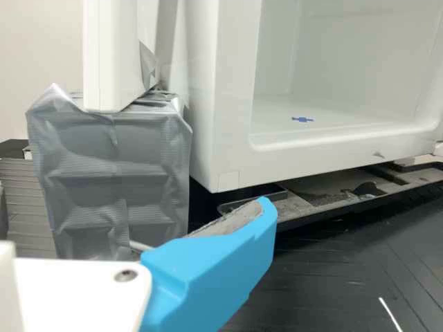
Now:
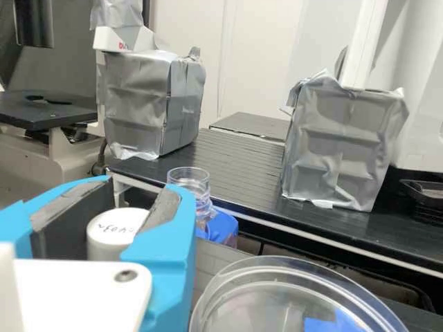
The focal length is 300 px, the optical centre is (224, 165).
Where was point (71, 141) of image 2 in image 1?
out of view
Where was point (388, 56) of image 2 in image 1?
[180, 48]
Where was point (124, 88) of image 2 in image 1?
out of view
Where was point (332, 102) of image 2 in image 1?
[81, 132]
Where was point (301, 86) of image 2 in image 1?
[30, 113]
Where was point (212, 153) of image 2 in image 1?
out of view
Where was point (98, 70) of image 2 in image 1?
out of view
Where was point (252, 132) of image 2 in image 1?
hidden
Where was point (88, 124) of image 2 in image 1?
out of view
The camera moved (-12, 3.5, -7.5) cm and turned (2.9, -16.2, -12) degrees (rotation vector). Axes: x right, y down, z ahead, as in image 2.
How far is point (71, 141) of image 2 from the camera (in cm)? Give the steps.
In image 1: out of view, so can't triangulate
Depth by eye: about 41.8 cm
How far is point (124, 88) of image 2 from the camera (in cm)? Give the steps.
In image 1: out of view, so can't triangulate
Depth by eye: about 34.8 cm
